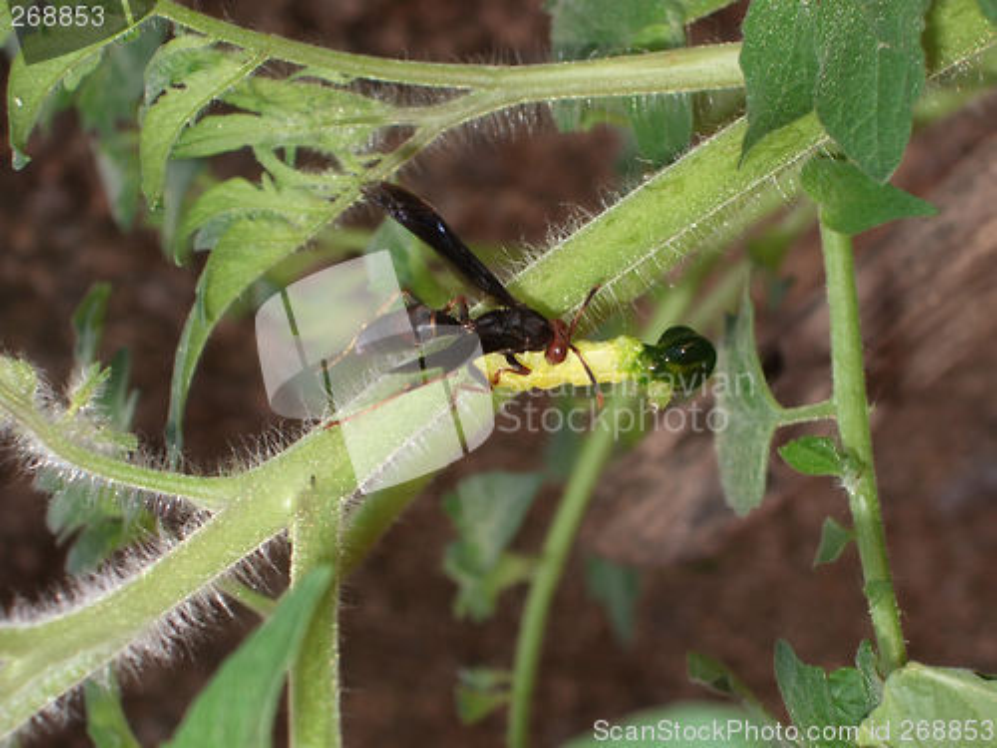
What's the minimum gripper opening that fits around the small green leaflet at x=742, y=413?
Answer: 0.006 meters.
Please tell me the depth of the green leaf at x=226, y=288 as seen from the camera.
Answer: 0.125 meters.
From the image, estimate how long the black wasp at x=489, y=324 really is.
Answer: 0.026 meters.
